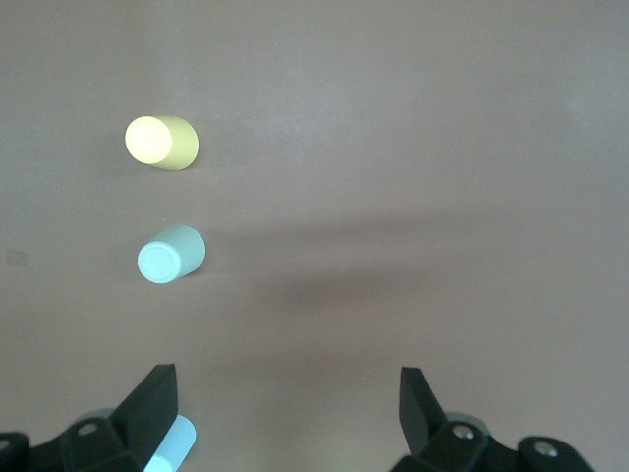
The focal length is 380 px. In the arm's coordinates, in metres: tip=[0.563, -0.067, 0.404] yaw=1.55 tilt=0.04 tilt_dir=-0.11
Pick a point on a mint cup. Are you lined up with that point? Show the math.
Mint cup: pixel (173, 255)
Going straight down, the gripper lands at: (308, 234)
Error right in the picture: about -0.170 m
Error up in the picture: about -0.012 m
Picture right, in the arm's axes = (cos(yaw), sin(yaw)) = (cos(1.55), sin(1.55)) = (0.021, 1.000)
Picture up, in the arm's axes = (-sin(yaw), cos(yaw)) = (-1.000, 0.021)
Move = error right * picture right + error up * picture up = -0.170 * (0.021, 1.000) + (-0.012) * (-1.000, 0.021) = (0.008, -0.170) m
New position = tip + move = (0.563, -0.067) + (0.008, -0.170) = (0.571, -0.237) m
Distance to move = sqrt(0.008^2 + (-0.170)^2) = 0.170 m
Lined up (within 0.02 m)? 0.170 >= 0.02, so no
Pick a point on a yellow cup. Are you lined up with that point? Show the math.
Yellow cup: pixel (160, 142)
Going straight down, the gripper lands at: (308, 234)
Error right in the picture: about -0.176 m
Error up in the picture: about 0.128 m
Picture right, in the arm's axes = (cos(yaw), sin(yaw)) = (cos(1.55), sin(1.55)) = (0.021, 1.000)
Picture up, in the arm's axes = (-sin(yaw), cos(yaw)) = (-1.000, 0.021)
Move = error right * picture right + error up * picture up = -0.176 * (0.021, 1.000) + 0.128 * (-1.000, 0.021) = (-0.132, -0.173) m
New position = tip + move = (0.563, -0.067) + (-0.132, -0.173) = (0.431, -0.240) m
Distance to move = sqrt((-0.132)^2 + (-0.173)^2) = 0.218 m
Lined up (within 0.02 m)? 0.218 >= 0.02, so no
